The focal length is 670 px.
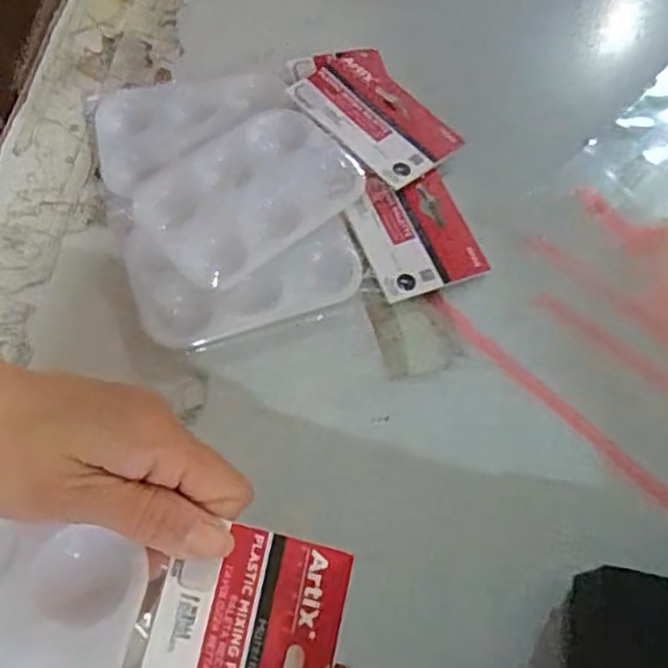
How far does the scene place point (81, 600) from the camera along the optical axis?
224 millimetres

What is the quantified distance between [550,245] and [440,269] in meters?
0.069

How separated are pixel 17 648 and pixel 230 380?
0.558 feet

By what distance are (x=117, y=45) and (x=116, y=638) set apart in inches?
15.25

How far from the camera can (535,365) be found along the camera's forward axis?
379 millimetres

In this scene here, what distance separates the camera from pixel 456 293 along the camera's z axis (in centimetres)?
38.8

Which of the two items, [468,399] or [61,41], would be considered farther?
[61,41]

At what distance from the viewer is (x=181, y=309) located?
361 millimetres

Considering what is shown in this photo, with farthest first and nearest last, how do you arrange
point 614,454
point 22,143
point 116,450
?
point 22,143
point 614,454
point 116,450

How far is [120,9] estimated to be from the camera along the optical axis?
46.3cm

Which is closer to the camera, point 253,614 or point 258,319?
point 253,614

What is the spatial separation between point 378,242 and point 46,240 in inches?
7.70

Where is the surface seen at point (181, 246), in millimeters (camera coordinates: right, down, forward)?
(-85, -49, 365)

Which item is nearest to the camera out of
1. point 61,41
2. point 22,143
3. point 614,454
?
point 614,454

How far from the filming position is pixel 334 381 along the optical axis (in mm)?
366

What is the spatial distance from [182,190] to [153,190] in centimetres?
1.8

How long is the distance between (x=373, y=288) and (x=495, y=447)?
4.17 inches

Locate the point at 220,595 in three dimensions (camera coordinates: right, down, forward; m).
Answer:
(-0.040, 0.090, 0.233)

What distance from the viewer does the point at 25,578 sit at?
0.225m

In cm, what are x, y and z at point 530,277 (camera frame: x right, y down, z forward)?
(11.1, -3.3, 39.6)

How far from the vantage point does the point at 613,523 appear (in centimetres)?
34.0

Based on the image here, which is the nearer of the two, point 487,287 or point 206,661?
point 206,661

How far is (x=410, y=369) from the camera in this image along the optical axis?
371mm
